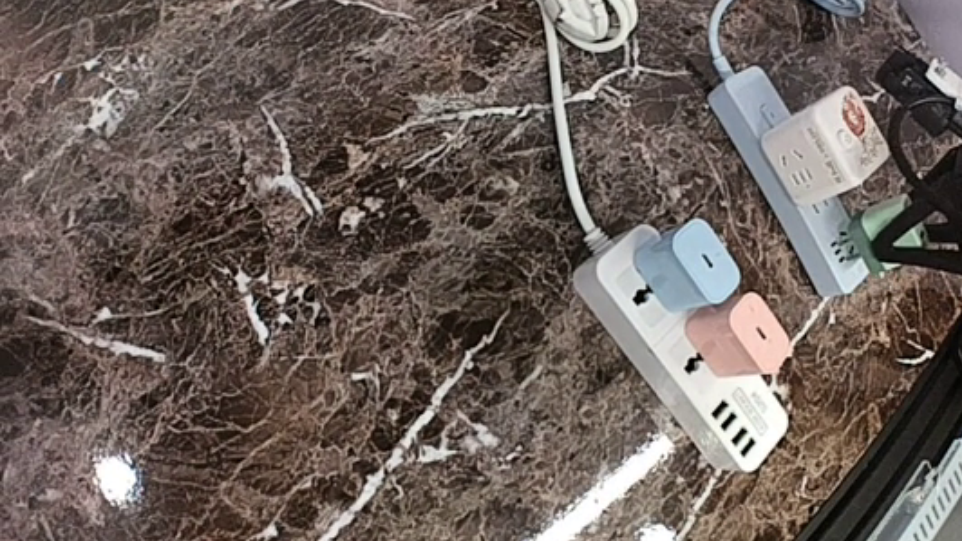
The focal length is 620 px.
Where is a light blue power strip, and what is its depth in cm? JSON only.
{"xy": [805, 236], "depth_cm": 41.0}
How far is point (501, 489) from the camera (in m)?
0.318
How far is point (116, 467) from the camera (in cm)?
24.3
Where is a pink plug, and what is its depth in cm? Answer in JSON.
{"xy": [738, 335], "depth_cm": 30.7}
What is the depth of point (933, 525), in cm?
44.0
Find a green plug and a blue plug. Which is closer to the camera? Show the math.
Green plug: pixel (886, 228), depth ≈ 36.4 cm
Blue plug: pixel (688, 266), depth ≈ 30.3 cm
Compare the depths: 30.3 < 36.4
Closer to the camera: blue plug
